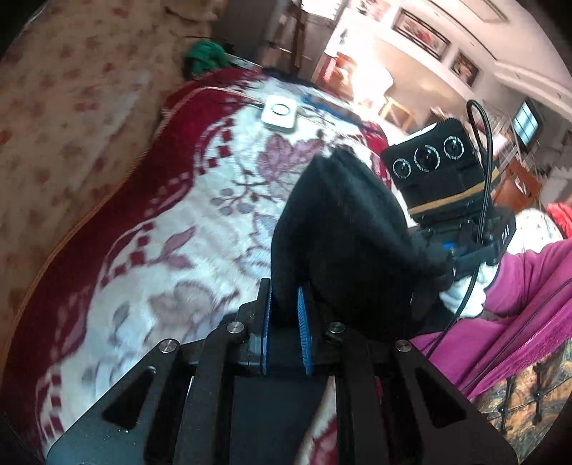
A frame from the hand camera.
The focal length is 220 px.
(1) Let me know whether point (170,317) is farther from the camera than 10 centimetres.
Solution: Yes.
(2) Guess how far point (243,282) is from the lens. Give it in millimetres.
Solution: 260 millimetres from the camera.
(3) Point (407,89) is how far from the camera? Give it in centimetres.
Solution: The depth is 328.6 centimetres.
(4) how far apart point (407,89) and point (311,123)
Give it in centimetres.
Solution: Just about 470.2 centimetres.
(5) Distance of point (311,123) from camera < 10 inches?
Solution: No.
